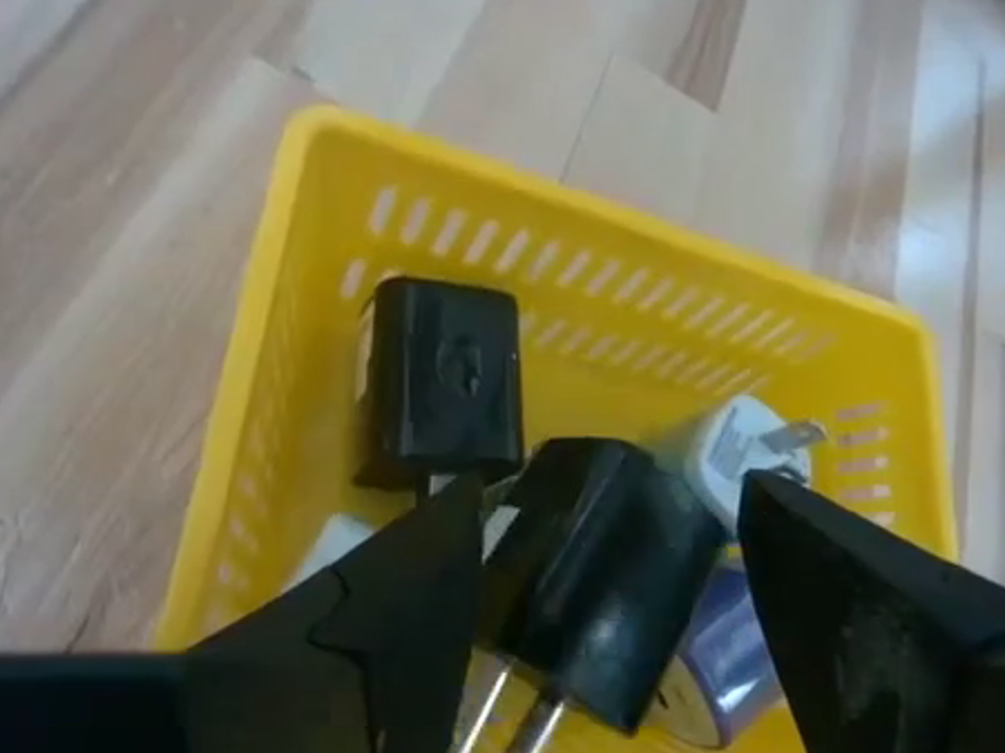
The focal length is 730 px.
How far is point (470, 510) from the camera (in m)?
0.092
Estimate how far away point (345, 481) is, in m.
0.161
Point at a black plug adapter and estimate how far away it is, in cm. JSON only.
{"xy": [601, 577], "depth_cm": 12.9}
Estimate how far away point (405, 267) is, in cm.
15.7
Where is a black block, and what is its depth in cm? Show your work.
Position in the image: (447, 378)
Edge pixels: (439, 474), (454, 284)
Apparent span = √((454 - 439)² + (474 - 284)²) = 191 px
True span ≈ 4.0 cm
Distance from the camera = focal length × true span / apparent span = 730 × 4.0 / 191 = 15.3 cm
